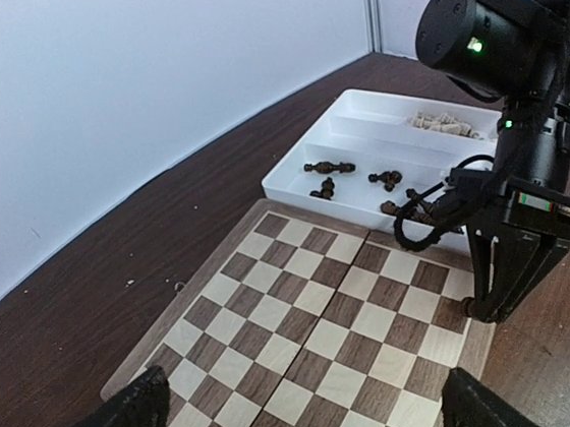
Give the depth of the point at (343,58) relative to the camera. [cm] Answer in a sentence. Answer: It's 77.9 centimeters away.
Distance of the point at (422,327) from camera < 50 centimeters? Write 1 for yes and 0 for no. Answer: 1
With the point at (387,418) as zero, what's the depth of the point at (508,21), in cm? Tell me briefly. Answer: Roughly -6.6 centimeters.
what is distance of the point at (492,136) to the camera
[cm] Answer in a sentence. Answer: It's about 43.5 centimeters away.
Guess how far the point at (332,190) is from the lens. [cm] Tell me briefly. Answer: 41.8 centimeters or so.
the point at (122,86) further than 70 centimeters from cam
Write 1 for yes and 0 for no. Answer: 0
